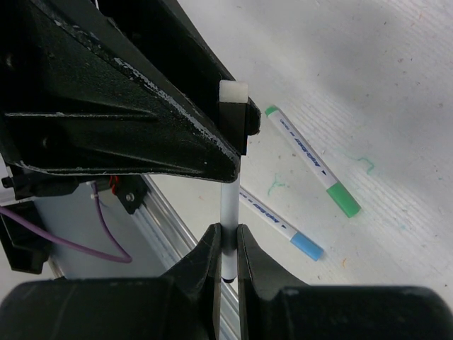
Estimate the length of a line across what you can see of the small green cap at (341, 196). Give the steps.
True size ≈ 3.0 cm
Endpoints: (332, 185), (355, 213)
Apparent size = √((355 - 332)² + (213 - 185)²) = 36 px
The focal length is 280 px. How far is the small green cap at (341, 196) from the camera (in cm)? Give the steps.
Depth = focal length · true size / apparent size = 280 · 3.0 / 36 = 23.3 cm
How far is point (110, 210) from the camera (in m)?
0.51
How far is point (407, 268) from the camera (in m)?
0.22
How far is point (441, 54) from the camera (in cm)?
18.4
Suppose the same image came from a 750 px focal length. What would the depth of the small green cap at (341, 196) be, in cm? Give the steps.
Depth = focal length · true size / apparent size = 750 · 3.0 / 36 = 62.5 cm
